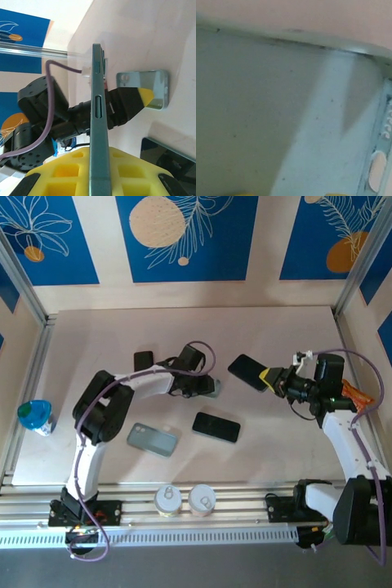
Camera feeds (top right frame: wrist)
<question>I'm trying to tell which is farther from the camera, the point at [327, 170] or the point at [221, 60]. Answer in a sentence.</question>
<answer>As for the point at [327, 170] and the point at [221, 60], the farther away is the point at [327, 170].</answer>
<question>Estimate depth: the point at [321, 111]. Answer in a sentence.</question>
<answer>From where the picture was taken, the point at [321, 111] is about 10.6cm away.</answer>
<question>What depth does the camera see the point at [367, 81] at? Tell me briefly.</question>
<answer>The point at [367, 81] is at a depth of 11.3cm.</answer>
<question>Estimate the true distance between the point at [321, 111] and the point at [327, 170]. Answer in a sentence.</question>
<answer>As the crow flies, the point at [321, 111] to the point at [327, 170] is 1.9cm.</answer>
